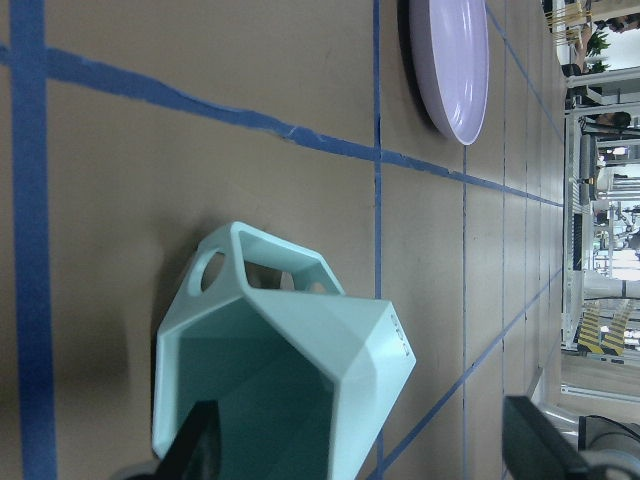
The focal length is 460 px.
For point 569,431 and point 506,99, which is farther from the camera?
point 569,431

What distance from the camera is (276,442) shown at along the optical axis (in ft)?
0.655

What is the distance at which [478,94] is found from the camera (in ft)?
1.692

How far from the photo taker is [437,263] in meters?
0.467

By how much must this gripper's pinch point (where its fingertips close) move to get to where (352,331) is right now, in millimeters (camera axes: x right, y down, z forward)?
(-1, -24, 13)

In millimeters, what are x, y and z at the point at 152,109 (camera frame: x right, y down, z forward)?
(-63, -49, 173)

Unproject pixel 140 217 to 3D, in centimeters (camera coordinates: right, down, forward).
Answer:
(-6.6, -0.9, 16.9)

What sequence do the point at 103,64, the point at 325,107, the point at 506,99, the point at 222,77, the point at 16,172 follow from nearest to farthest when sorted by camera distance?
the point at 16,172
the point at 103,64
the point at 222,77
the point at 325,107
the point at 506,99

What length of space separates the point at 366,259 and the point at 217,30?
0.181 metres

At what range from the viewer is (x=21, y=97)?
13.4cm

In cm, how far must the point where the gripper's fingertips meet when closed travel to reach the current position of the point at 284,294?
4.7

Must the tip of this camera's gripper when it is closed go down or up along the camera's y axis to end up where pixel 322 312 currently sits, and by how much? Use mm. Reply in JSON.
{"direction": "up", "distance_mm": 31}

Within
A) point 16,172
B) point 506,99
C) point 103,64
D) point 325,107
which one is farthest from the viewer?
point 506,99

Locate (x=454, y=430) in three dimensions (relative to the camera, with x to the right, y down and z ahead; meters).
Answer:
(0.149, 0.214, 0.526)

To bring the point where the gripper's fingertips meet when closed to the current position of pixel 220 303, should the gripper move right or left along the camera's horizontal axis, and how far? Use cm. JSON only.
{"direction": "left", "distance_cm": 4.7}

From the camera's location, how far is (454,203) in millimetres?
519

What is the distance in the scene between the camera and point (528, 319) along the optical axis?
1024mm

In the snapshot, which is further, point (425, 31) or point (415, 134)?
point (415, 134)

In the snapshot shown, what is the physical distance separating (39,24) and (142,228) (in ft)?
0.231

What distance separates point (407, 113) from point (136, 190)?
28.0cm

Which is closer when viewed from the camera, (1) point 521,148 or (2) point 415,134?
(2) point 415,134

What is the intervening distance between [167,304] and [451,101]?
0.397m

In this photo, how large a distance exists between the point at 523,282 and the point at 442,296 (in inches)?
21.71

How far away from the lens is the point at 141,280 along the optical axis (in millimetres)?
169

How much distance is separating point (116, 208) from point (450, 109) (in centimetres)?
39.6

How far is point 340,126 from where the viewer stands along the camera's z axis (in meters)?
0.295

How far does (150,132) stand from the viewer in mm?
172
